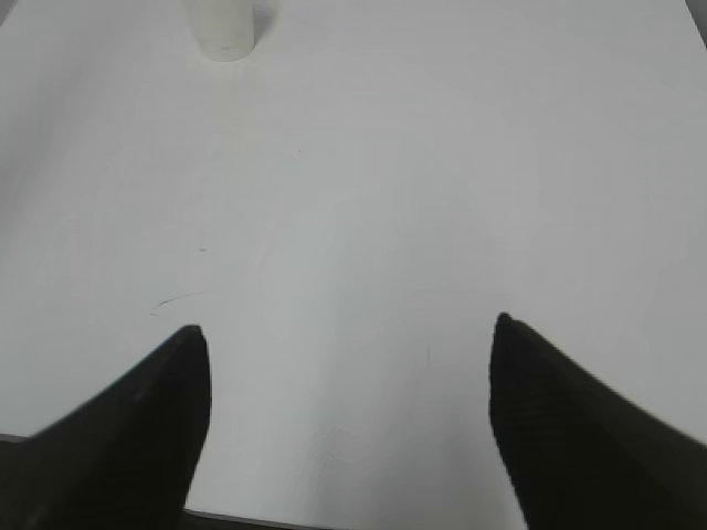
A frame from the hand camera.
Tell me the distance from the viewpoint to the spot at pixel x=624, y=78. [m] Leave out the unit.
0.501

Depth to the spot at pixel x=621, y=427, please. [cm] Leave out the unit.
7.8

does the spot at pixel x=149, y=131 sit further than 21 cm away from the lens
Yep.

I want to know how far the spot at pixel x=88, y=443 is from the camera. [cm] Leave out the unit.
7.5

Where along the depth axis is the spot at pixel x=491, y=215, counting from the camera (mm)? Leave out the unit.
400

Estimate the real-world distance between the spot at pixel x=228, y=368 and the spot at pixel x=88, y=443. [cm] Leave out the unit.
25.8

